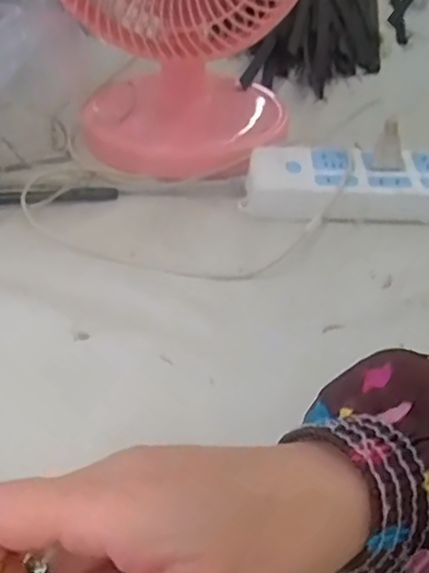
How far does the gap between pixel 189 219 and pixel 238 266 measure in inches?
2.94

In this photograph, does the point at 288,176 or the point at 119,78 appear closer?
the point at 288,176

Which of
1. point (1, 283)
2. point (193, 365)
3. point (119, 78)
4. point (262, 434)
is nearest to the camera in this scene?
point (262, 434)

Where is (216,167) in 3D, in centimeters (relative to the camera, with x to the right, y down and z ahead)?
(0.2, -10.0, 58.3)

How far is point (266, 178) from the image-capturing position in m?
0.56

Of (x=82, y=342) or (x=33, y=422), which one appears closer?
(x=33, y=422)

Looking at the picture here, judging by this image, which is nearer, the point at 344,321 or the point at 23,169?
the point at 344,321

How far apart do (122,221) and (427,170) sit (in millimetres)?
246

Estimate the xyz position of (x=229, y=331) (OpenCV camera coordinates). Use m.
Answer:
(0.010, 0.029, 0.439)

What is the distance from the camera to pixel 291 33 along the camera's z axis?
826mm

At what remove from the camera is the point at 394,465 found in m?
0.21

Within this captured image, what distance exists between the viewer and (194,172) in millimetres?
587

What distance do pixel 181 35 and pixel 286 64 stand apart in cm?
27.3

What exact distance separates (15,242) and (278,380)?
0.23 metres

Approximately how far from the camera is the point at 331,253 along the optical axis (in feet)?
1.60

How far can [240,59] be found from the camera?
2.691 feet

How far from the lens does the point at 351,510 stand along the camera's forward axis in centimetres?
20.0

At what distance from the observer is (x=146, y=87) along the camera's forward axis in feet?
2.15

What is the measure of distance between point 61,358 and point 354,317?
193 millimetres

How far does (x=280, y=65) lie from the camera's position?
796 millimetres

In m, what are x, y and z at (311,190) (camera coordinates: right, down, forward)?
(0.076, -0.075, 0.539)

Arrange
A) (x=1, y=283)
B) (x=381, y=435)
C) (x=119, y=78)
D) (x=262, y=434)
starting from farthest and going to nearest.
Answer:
(x=119, y=78) → (x=1, y=283) → (x=262, y=434) → (x=381, y=435)

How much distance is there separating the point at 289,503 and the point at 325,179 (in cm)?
38.1
